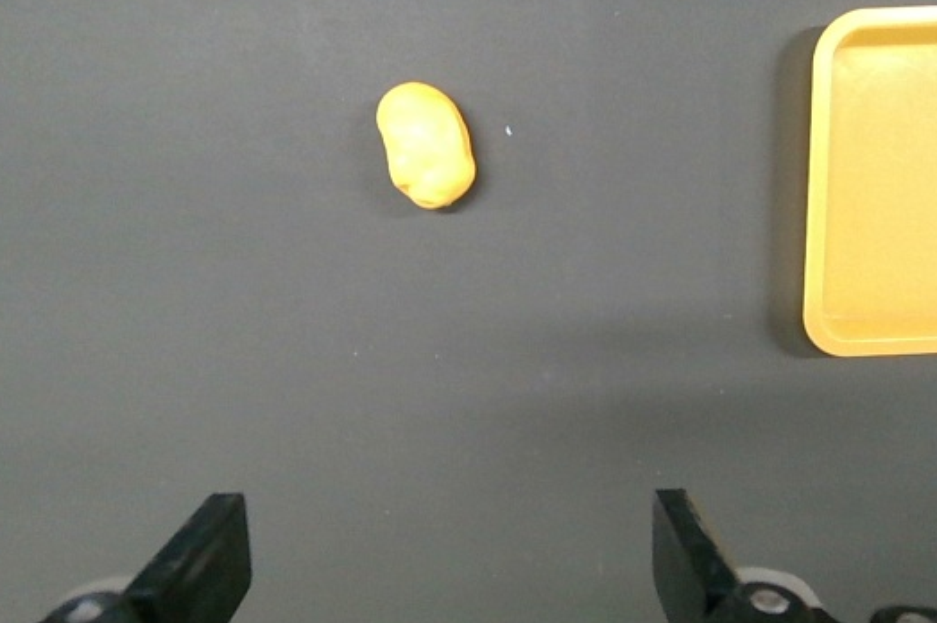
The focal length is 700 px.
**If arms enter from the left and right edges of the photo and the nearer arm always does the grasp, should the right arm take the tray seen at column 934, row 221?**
yes

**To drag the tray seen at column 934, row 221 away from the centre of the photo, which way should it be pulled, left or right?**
right

